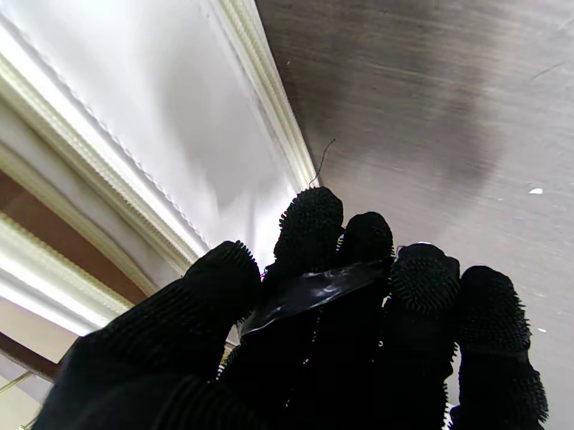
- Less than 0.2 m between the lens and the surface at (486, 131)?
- Yep.
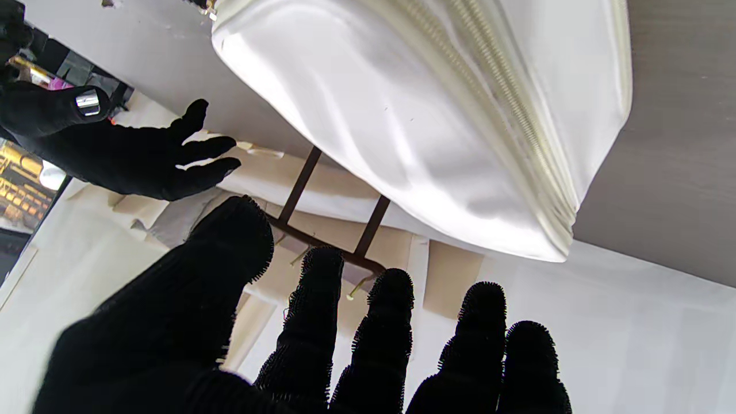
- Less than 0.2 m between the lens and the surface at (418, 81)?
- Yep.
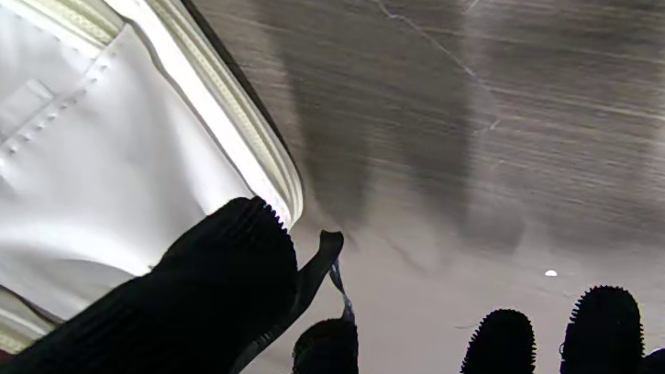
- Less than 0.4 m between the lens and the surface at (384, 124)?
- Yep.
